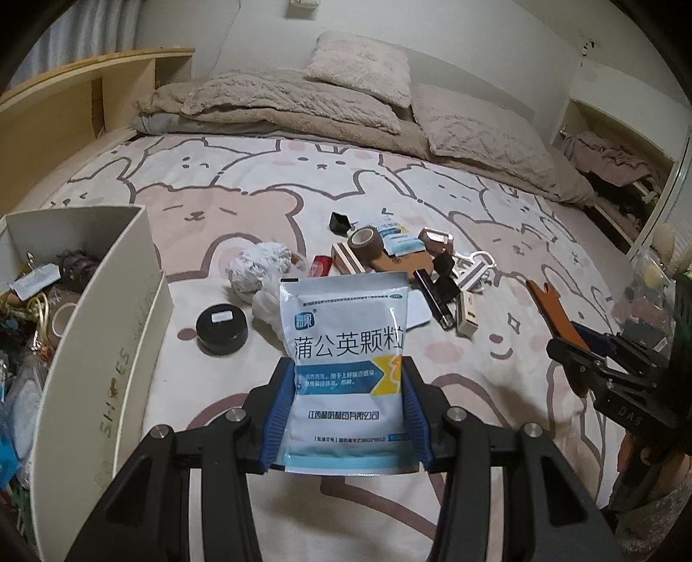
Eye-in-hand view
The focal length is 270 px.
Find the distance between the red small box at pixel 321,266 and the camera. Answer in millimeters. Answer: 316 millimeters
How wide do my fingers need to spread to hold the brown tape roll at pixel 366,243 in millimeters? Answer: 41 millimeters
